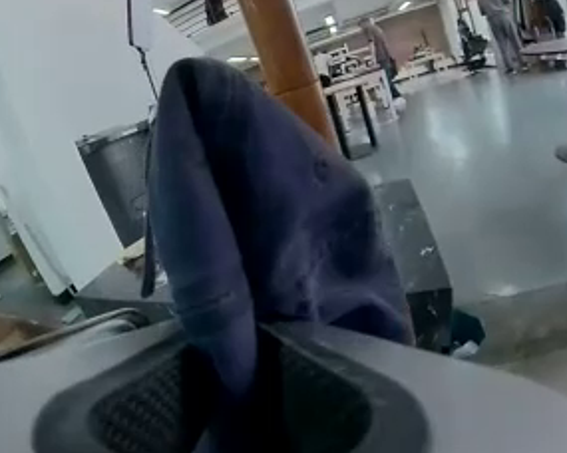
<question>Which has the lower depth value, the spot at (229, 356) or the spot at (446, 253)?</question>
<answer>The spot at (229, 356).</answer>
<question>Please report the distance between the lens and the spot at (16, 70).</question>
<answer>Roughly 0.92 m.</answer>
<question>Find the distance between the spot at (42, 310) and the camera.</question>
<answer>Roughly 1.99 m.</answer>
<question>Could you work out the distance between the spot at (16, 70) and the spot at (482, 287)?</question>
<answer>Roughly 2.31 m.</answer>
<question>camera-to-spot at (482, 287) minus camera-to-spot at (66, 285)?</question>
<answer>Roughly -0.66 m.</answer>
